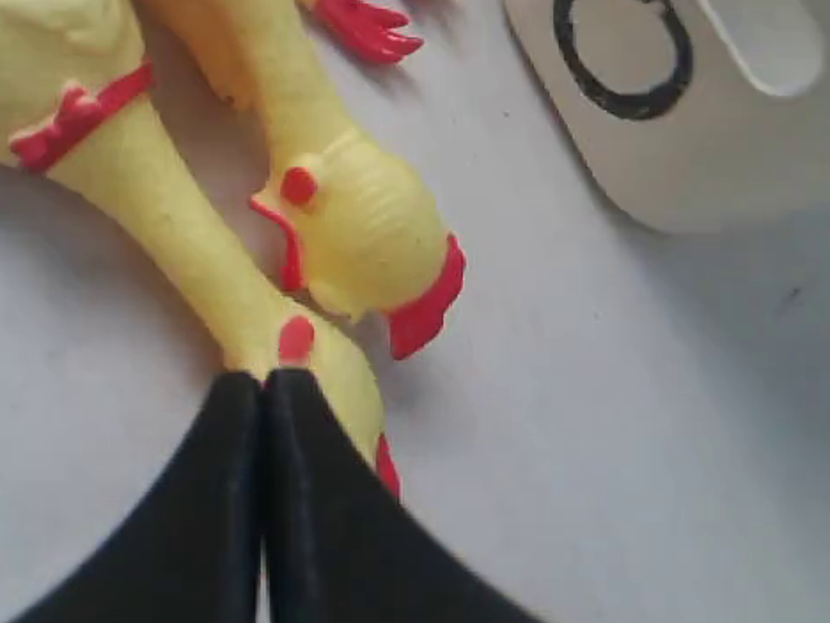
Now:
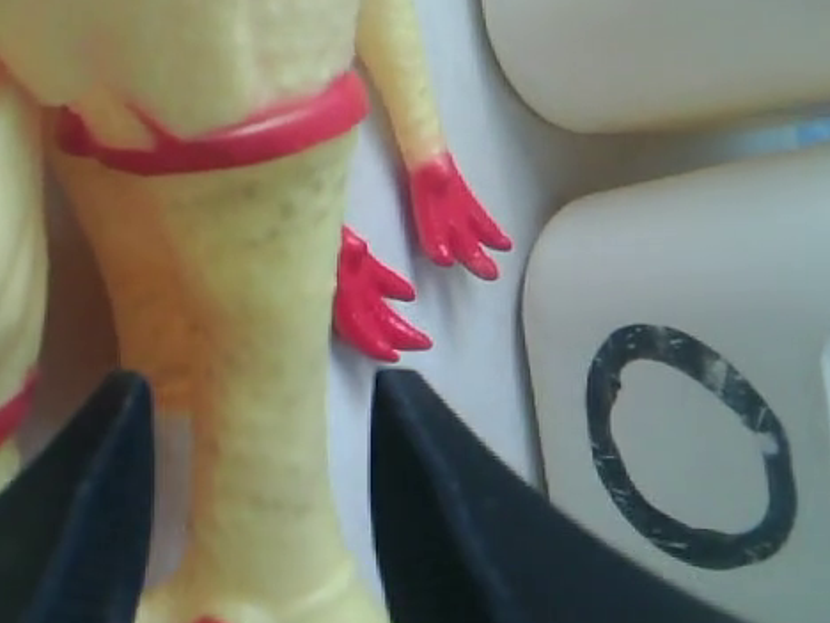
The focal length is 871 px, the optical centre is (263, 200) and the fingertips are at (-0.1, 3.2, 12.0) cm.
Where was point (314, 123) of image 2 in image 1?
out of view
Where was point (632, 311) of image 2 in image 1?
out of view
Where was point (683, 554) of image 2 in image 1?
[648, 114]
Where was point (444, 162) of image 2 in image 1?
out of view
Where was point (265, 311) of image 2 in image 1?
out of view
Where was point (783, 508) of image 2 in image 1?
[683, 44]
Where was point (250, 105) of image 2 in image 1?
out of view
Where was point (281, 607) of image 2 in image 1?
[322, 151]
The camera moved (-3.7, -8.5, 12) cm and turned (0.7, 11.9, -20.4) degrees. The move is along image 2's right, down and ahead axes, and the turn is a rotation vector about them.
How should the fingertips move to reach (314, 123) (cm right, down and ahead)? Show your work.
Match in image 1: out of view, so can't triangulate
Depth ~ 12.0 cm
Right of the camera = (x - centre x) * depth / focal length = (314 - 263) * 12.0 / 871 = 0.7 cm
Down from the camera = (y - centre y) * depth / focal length = (123 - 200) * 12.0 / 871 = -1.1 cm
From the fingertips = (right, down, depth) - fingertips = (0.7, -1.1, 12.0) - (-0.1, 3.2, 12.0) = (0.8, -4.3, 0.0) cm
Would closing now pinch that exact spot? no
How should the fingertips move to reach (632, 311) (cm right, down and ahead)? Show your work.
Match in image 1: out of view, so can't triangulate
Depth ~ 25.3 cm
Right of the camera = (x - centre x) * depth / focal length = (632 - 263) * 25.3 / 871 = 10.7 cm
Down from the camera = (y - centre y) * depth / focal length = (311 - 200) * 25.3 / 871 = 3.2 cm
From the fingertips = (right, down, depth) - fingertips = (10.7, 3.2, 25.3) - (-0.1, 3.2, 12.0) = (10.8, 0.0, 13.3) cm
Would closing now pinch that exact spot? no
